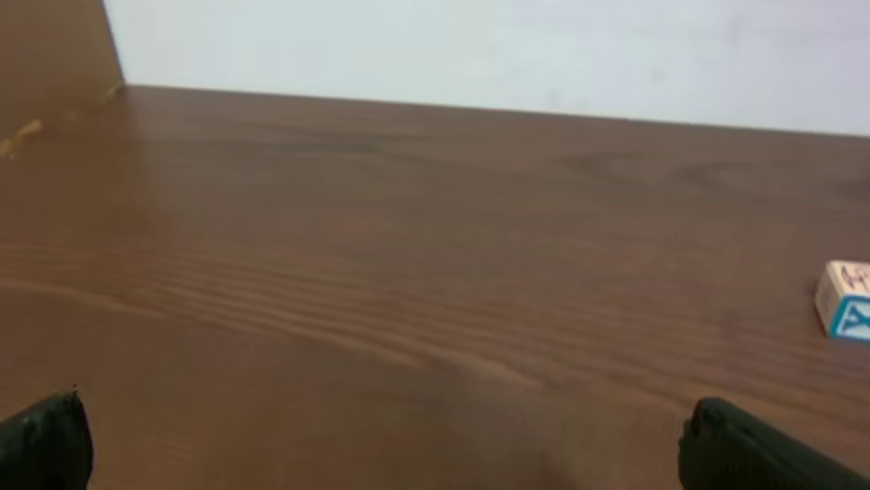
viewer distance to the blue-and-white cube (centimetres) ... 32
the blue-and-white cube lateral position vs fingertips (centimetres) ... 25 right
